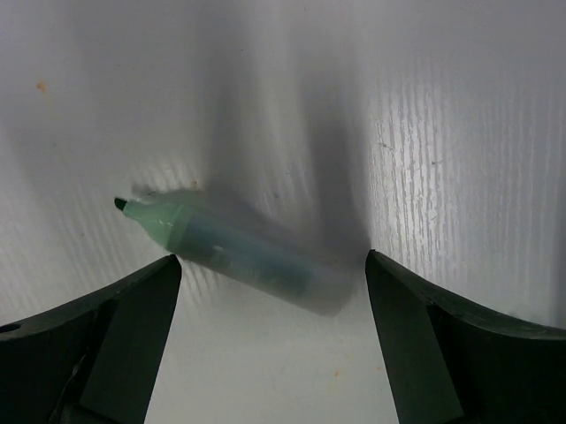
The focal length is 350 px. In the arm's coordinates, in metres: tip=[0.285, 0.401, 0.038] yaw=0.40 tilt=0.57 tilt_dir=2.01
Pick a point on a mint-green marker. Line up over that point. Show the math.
Mint-green marker: at (193, 233)
Going straight down, the gripper lands at: (272, 259)
Offset right in the picture ≈ -0.032 m
Offset up in the picture ≈ 0.014 m
Picture right, in the arm's axes = (cos(yaw), sin(yaw)) = (cos(0.40), sin(0.40)) = (0.921, 0.389)
Picture up, in the arm's axes = (-sin(yaw), cos(yaw)) = (-0.389, 0.921)
Move = offset right * picture right + offset up * picture up = -0.032 * (0.921, 0.389) + 0.014 * (-0.389, 0.921) = (-0.035, 0.000) m
New position = tip + move = (0.285, 0.401) + (-0.035, 0.000) = (0.250, 0.401) m
Length of the move = sqrt((-0.035)^2 + 0.000^2) = 0.035 m
Lined up already (within 0.02 m)? 0.035 >= 0.02, so no
